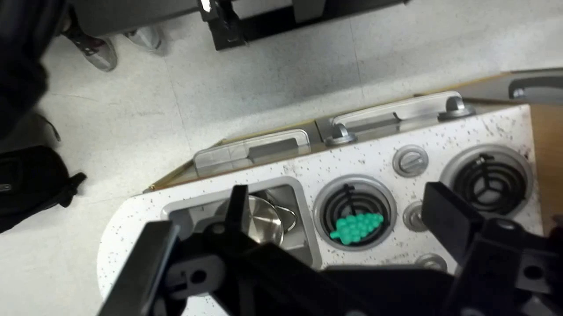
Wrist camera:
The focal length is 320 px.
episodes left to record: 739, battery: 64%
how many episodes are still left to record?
there are 739 episodes left to record.
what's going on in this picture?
a robot gripper is hovering over a toy-looking kitchen counter with a metal pot in the sink and a bumpy teal thing on one of the burners.
Is the spot at pixel column 531, row 165 at a shallower depth than the spot at pixel column 224, row 85? Return a boolean.
True
Going by depth from the camera, is the pot at column 263, row 222 the nearer one relative to the spot at pixel column 459, row 41? Return a boolean.
True
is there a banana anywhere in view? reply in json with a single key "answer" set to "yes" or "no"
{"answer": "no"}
